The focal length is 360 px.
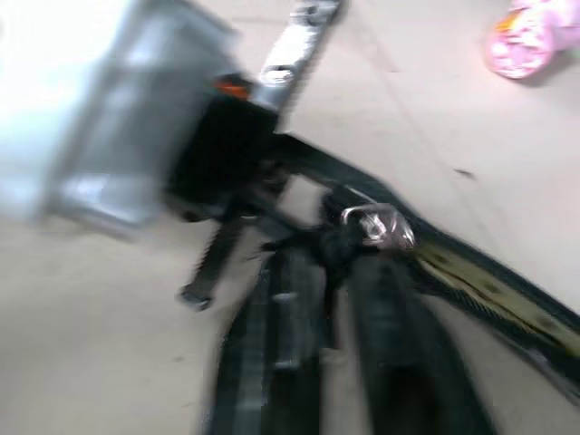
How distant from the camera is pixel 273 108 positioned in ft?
0.317

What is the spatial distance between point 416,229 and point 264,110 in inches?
2.04

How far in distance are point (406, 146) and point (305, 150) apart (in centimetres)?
17.0

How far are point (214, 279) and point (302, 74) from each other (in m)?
0.073

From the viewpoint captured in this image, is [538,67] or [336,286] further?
[538,67]

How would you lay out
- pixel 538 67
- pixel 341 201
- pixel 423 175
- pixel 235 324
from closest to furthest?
pixel 235 324
pixel 341 201
pixel 423 175
pixel 538 67

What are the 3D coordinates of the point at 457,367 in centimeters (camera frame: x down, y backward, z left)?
(2.6, -6.3, -3.0)

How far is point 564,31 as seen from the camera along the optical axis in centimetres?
30.8

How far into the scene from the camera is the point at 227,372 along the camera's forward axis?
62mm

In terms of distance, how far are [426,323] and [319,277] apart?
0.024m

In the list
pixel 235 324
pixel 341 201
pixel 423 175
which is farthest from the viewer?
pixel 423 175

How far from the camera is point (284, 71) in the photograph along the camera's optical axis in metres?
0.111

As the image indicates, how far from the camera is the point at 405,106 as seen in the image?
0.278 meters

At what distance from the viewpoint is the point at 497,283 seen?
0.097 metres

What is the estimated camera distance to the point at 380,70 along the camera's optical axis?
0.297 meters

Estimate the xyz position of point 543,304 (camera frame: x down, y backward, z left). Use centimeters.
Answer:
(2.5, -10.4, -7.5)

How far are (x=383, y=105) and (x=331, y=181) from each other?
196 mm

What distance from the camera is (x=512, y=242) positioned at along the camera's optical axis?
0.229 metres

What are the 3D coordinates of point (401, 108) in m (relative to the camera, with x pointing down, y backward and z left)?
(-0.085, -0.275, -0.088)

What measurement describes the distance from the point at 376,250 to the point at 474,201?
188mm

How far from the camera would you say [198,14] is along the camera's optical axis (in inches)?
2.91

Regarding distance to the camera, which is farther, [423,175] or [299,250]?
[423,175]

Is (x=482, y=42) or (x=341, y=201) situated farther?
(x=482, y=42)
